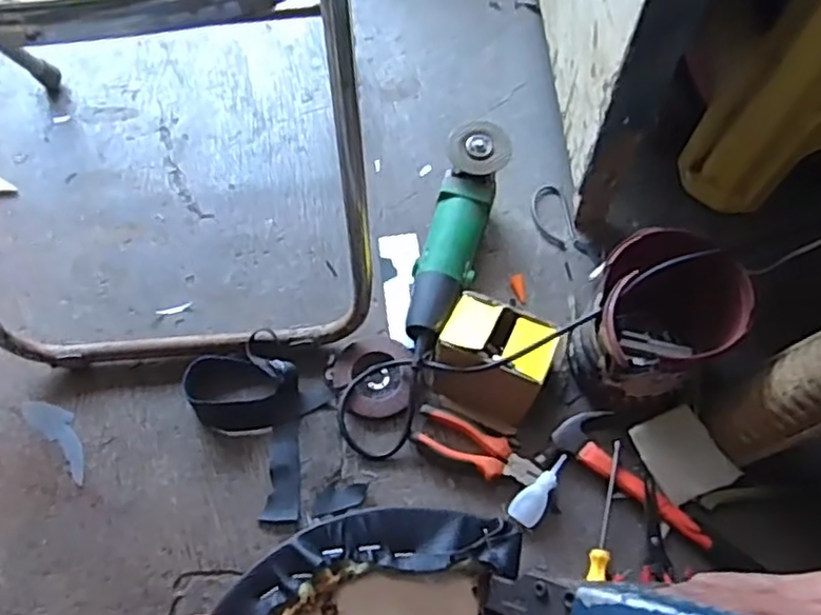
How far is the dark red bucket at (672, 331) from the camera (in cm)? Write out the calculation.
Opposite edges: (695, 235), (617, 411)
True size parallel to the image plane ≈ 20.1 cm
Apparent size = √((695 - 617)² + (411 - 235)²) = 193 px
Focal length ≈ 690 px
Depth = focal length · true size / apparent size = 690 · 20.1 / 193 = 71.9 cm
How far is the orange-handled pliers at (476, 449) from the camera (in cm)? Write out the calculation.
Opposite edges: (422, 418), (538, 472)
True size parallel to the image plane ≈ 14.0 cm
Apparent size = √((538 - 422)² + (472 - 418)²) = 128 px
Depth = focal length · true size / apparent size = 690 · 14.0 / 128 = 75.5 cm
